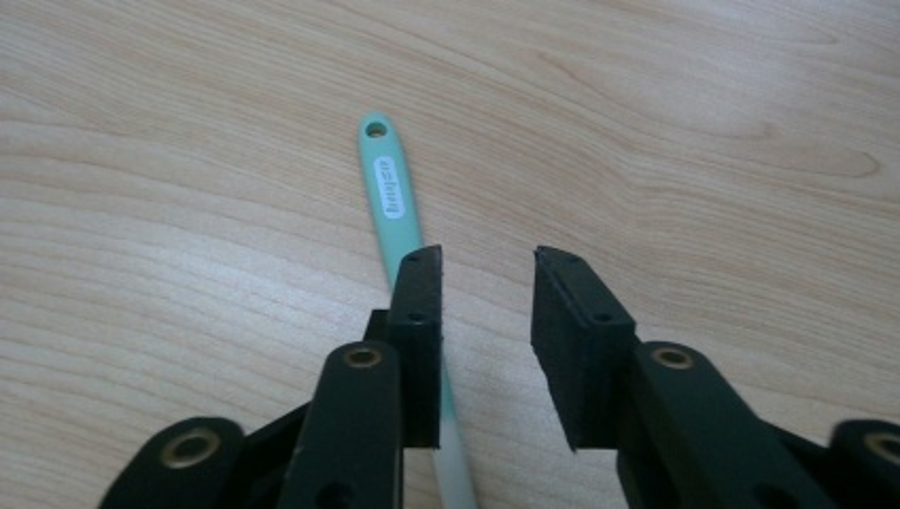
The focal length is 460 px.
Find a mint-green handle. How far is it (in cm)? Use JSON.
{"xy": [383, 160], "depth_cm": 15.7}
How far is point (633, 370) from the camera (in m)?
0.071
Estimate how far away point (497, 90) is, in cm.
18.1
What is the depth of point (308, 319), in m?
0.143
